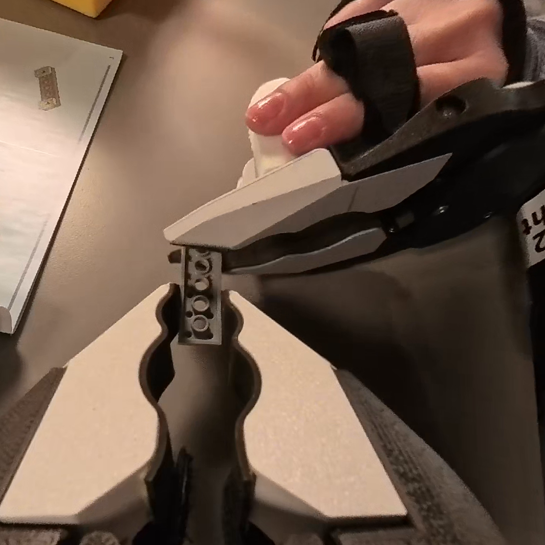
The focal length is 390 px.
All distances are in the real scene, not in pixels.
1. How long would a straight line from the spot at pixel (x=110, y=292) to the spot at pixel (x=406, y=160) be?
Approximately 12.6 cm.
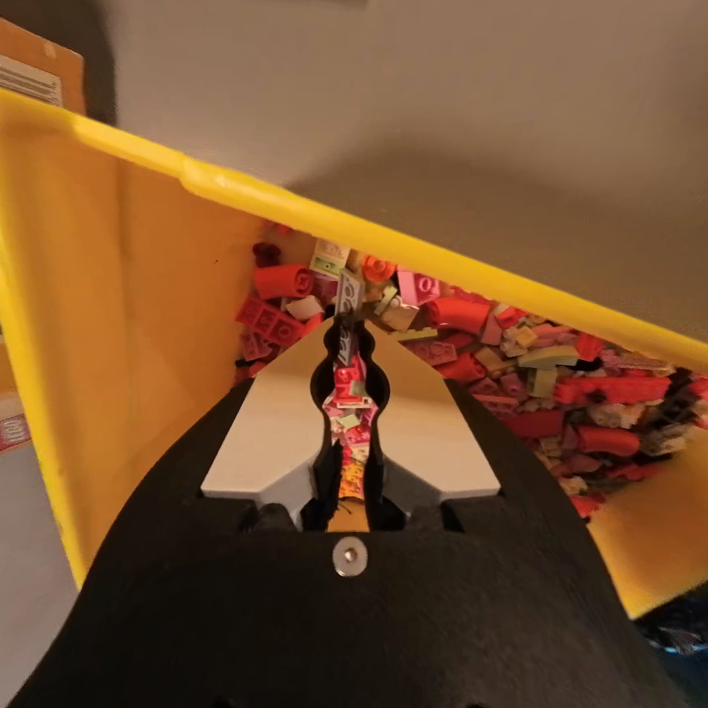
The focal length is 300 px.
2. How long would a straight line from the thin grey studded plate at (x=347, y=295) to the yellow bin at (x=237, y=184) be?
Approximately 8.8 cm.
